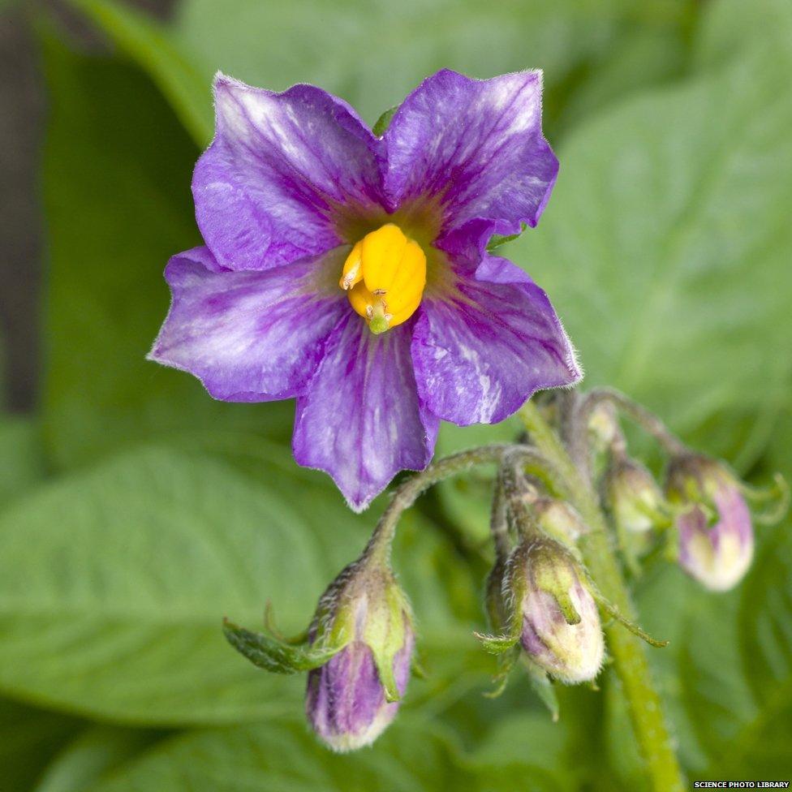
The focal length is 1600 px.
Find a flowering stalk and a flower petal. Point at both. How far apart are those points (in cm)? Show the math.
Flowering stalk: at (442, 474), depth: about 12.6 cm
Flower petal: at (247, 325), depth: about 12.0 cm
Offset across the image: about 1.9 cm
Depth offset = 12.6 - 12.0 = 0.6 cm
Straight-line distance = sqrt(offset across the image^2 + depth offset^2) = sqrt(1.9^2 + 0.6^2) = 2.0 cm
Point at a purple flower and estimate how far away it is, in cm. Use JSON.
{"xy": [368, 269], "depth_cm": 11.9}
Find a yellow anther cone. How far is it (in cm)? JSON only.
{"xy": [385, 277], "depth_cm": 11.9}
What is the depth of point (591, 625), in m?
0.119
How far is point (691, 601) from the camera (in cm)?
16.8
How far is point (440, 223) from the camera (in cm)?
12.1
